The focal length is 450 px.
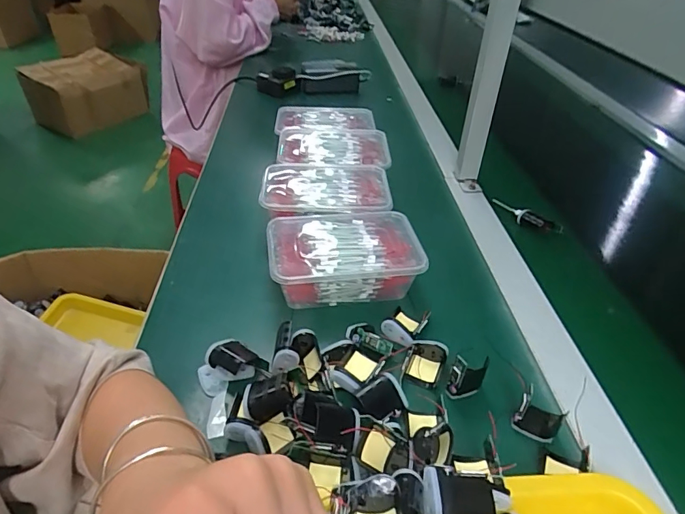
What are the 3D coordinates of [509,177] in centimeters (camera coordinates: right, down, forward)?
(54.4, -25.9, 148.1)

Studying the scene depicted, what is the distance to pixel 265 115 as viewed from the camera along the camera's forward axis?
0.978 meters

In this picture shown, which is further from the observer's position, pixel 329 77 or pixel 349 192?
pixel 329 77

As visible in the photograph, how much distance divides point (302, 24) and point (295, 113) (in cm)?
76.3

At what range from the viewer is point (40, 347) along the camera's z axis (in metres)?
0.272

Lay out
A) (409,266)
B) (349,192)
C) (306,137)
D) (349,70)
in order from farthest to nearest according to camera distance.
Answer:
(349,70)
(306,137)
(349,192)
(409,266)

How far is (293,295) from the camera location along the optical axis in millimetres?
490

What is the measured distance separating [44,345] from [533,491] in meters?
0.342

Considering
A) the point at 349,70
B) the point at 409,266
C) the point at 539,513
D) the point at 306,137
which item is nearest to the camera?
the point at 539,513

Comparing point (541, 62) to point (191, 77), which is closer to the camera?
point (541, 62)

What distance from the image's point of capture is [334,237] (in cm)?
51.8

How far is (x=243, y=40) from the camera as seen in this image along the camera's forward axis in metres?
1.151

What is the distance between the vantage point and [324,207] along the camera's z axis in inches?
22.15

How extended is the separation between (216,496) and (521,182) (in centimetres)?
156.9

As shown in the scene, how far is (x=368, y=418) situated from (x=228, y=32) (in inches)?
42.56

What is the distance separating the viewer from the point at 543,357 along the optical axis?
47.3cm

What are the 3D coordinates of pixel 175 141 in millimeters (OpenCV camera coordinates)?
(-490, -337, 1327)

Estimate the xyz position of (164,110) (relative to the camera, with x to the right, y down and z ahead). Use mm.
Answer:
(-532, -437, 1353)

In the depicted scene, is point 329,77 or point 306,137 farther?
point 329,77

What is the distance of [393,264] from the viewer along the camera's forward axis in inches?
18.81

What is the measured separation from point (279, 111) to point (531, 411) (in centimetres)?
60.0

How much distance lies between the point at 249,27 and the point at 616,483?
4.004ft

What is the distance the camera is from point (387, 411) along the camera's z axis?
387mm
